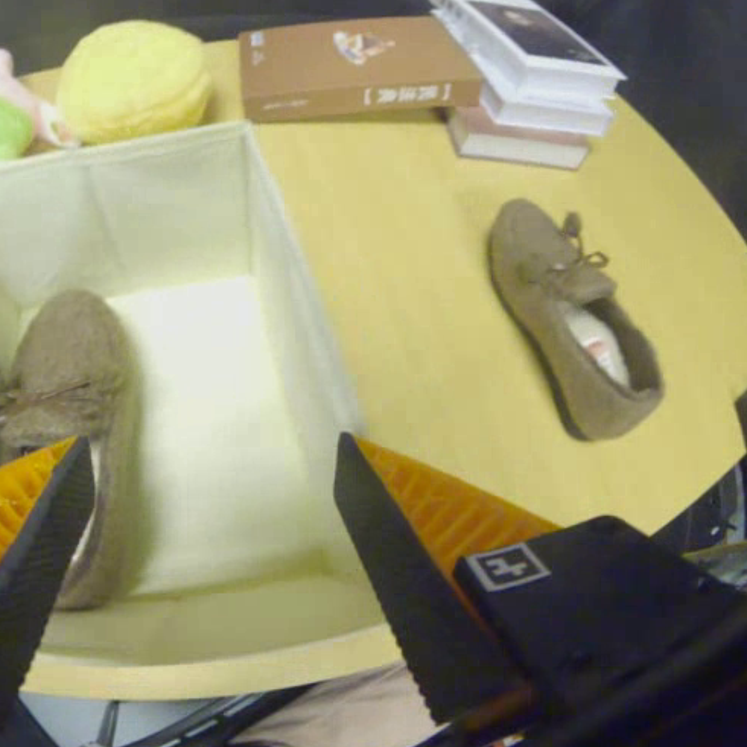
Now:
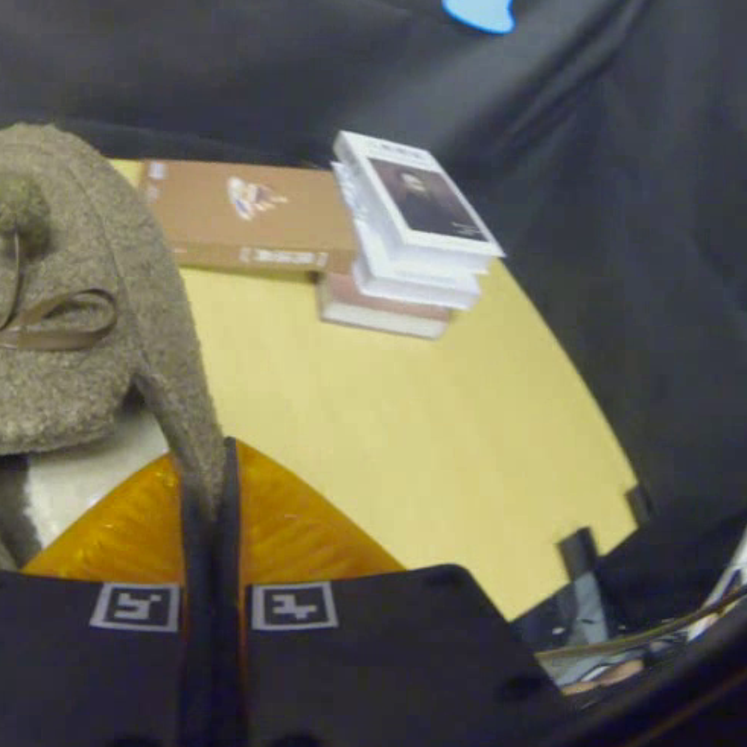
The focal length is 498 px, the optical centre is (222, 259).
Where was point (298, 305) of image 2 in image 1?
[433, 143]
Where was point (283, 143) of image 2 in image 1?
[377, 11]
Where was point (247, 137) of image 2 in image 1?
[339, 10]
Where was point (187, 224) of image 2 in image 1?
[301, 77]
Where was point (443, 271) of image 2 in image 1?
[571, 95]
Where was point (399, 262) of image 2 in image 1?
[525, 88]
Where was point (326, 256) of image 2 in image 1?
[450, 88]
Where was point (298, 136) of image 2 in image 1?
[390, 1]
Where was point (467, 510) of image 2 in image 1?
hidden
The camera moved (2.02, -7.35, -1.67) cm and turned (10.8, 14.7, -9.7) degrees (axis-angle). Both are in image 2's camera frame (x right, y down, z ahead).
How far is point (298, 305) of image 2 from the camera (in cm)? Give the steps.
Match in image 1: (433, 143)
Lens distortion: too large to triangulate
Depth by eye ~ 58.4 cm
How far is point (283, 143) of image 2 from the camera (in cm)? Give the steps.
Match in image 1: (377, 11)
Lens distortion: too large to triangulate
Depth by eye ~ 96.3 cm
